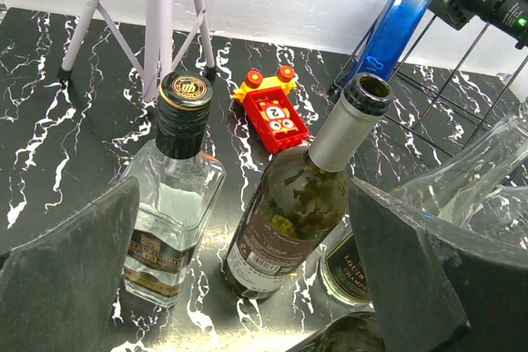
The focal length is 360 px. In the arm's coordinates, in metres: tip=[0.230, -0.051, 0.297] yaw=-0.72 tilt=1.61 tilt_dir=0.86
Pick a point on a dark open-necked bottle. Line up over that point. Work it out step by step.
Dark open-necked bottle: pixel (299, 205)
Going straight down, the gripper lands at: (174, 345)
Offset right in the image ≈ 0.066 m
Offset up in the image ≈ 0.058 m
Image right, in the arm's axes = (cos(yaw), sin(yaw)) = (cos(-0.72), sin(-0.72)) = (0.752, -0.659)
Image up, in the arm's axes = (-sin(yaw), cos(yaw)) = (0.659, 0.752)
Move = offset right × image right + offset up × image up = 0.066 × (0.752, -0.659) + 0.058 × (0.659, 0.752) = (0.088, 0.000) m
Target = tip + move = (0.230, -0.051) + (0.088, 0.000) = (0.318, -0.051) m
Distance to move = √(0.088² + 0.000²) = 0.088 m
Lined up already (within 0.02 m)? 0.088 ≥ 0.02, so no
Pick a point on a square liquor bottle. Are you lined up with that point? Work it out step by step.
Square liquor bottle: pixel (177, 196)
Going straight down, the gripper lands at: (174, 345)
Offset right in the image ≈ -0.024 m
Offset up in the image ≈ 0.043 m
Image right, in the arm's axes = (cos(yaw), sin(yaw)) = (cos(-0.72), sin(-0.72)) = (0.752, -0.659)
Image up, in the arm's axes = (-sin(yaw), cos(yaw)) = (0.659, 0.752)
Move = offset right × image right + offset up × image up = -0.024 × (0.752, -0.659) + 0.043 × (0.659, 0.752) = (0.010, 0.048) m
Target = tip + move = (0.230, -0.051) + (0.010, 0.048) = (0.240, -0.003) m
Distance to move = √(0.010² + 0.048²) = 0.049 m
Lined up (within 0.02 m)? 0.049 ≥ 0.02, so no
